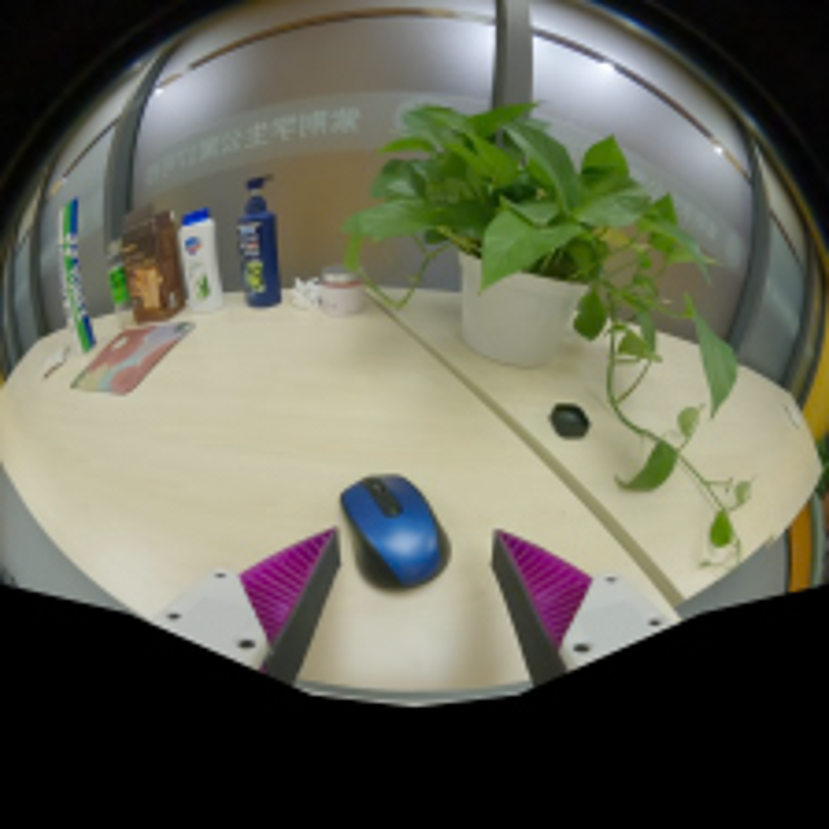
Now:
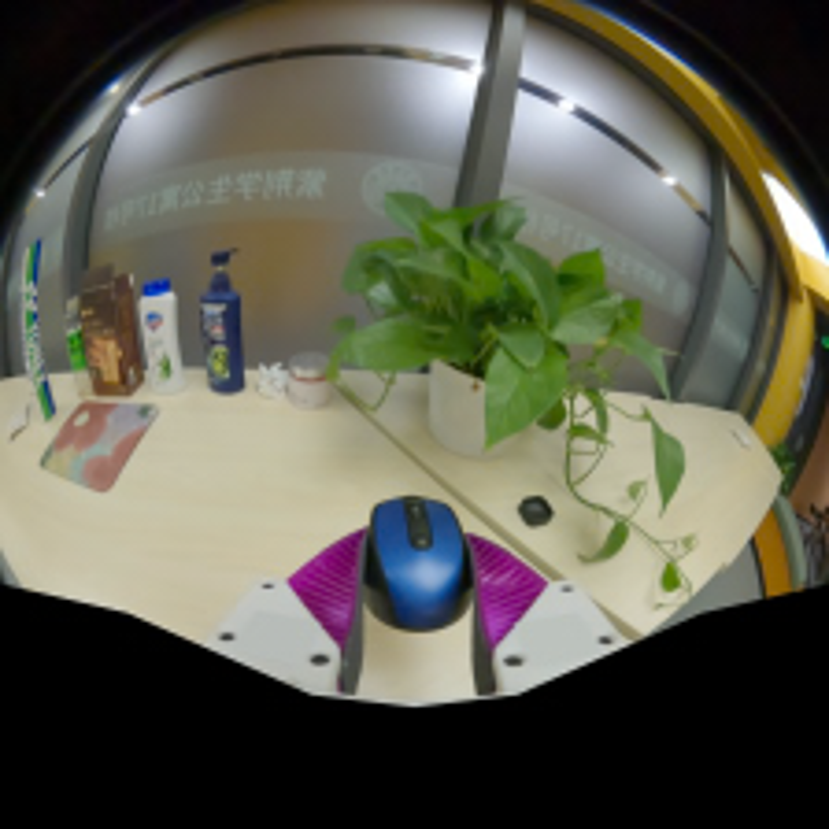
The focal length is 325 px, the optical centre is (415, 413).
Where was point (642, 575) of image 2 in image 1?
[689, 523]
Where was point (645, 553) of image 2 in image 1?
[693, 494]
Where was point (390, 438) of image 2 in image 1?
[419, 342]
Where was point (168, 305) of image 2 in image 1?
[206, 230]
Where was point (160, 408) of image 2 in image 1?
[196, 324]
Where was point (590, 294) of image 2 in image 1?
[615, 183]
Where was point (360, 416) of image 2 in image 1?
[390, 321]
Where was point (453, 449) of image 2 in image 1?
[484, 354]
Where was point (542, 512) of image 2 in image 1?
[577, 423]
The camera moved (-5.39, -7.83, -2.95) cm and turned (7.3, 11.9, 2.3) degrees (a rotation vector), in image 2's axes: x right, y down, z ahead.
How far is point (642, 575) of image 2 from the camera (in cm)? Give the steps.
Same point in image 1: (689, 523)
Lens distortion: too large to triangulate
Estimated depth ≈ 30.4 cm
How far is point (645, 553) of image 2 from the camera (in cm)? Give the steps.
Same point in image 1: (693, 494)
Lens distortion: too large to triangulate
Estimated depth ≈ 33.7 cm
